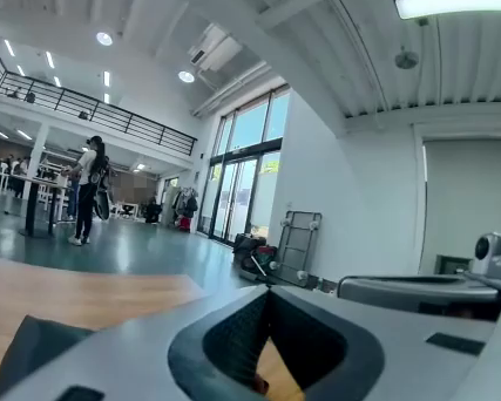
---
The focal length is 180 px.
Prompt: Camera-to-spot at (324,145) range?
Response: 2.61 m

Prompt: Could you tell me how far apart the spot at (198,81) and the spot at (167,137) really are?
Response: 2.02 m

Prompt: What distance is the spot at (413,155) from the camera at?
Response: 1.66 m

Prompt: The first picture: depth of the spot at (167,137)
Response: 5.13 m

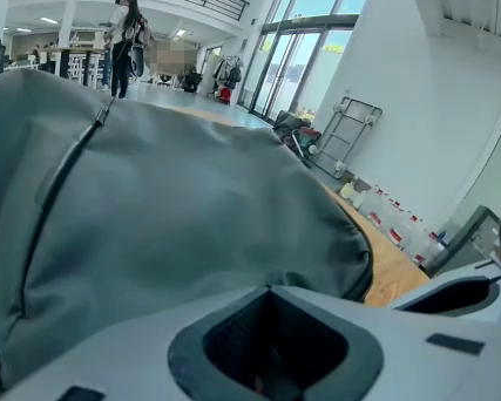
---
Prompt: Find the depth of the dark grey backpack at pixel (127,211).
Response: 0.13 m

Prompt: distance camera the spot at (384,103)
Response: 1.67 m

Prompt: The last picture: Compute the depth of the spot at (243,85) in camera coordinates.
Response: 4.22 m

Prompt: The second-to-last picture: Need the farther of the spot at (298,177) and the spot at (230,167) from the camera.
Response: the spot at (230,167)

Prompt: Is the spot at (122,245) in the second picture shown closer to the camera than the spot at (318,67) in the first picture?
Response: yes

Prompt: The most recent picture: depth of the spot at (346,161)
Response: 2.16 m

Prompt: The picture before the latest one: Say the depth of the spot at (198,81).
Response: 4.84 m

